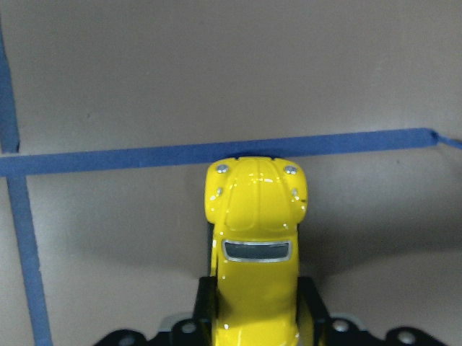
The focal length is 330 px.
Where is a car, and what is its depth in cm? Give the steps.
Location: (255, 197)
Endpoints: (210, 251), (297, 251)
Apparent size = 297 − 210 = 87 px
Actual size ≈ 3.9 cm
Distance from the camera = focal length × actual size / apparent size = 330 × 3.9 / 87 = 14.8 cm
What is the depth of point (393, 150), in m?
0.173
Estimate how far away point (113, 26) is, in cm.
16.4
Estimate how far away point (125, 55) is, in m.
0.166
